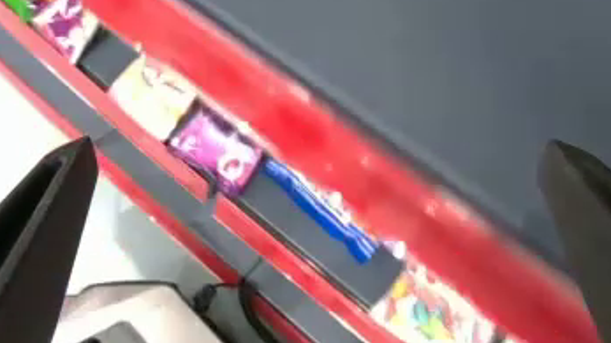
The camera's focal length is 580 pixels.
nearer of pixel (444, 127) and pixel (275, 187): pixel (444, 127)
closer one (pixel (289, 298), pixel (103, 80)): pixel (103, 80)
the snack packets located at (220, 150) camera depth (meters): 0.700
